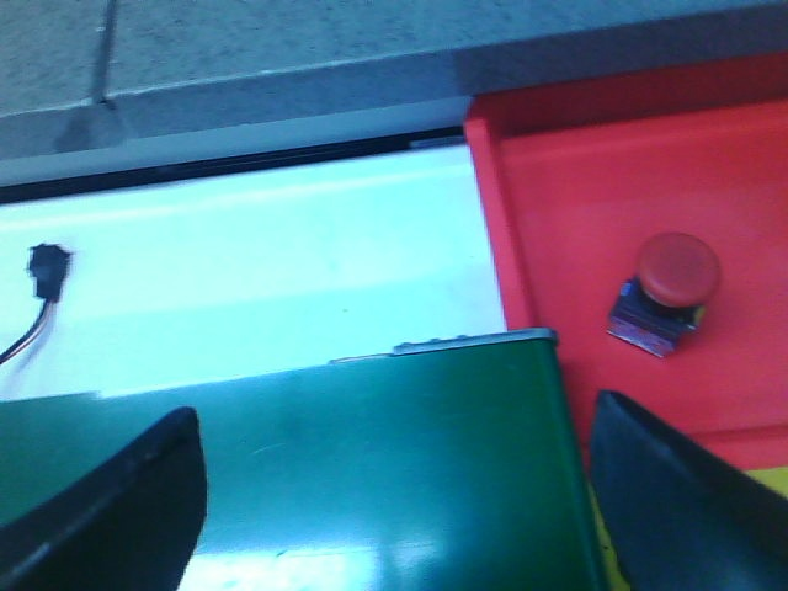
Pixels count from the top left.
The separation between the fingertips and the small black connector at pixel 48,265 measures 370 millimeters.
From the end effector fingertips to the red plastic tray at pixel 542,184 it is 325 millimeters.
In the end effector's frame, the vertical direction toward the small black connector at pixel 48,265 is down.
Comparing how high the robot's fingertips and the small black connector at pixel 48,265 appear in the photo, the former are lower.
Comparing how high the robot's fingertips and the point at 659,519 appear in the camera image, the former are higher.
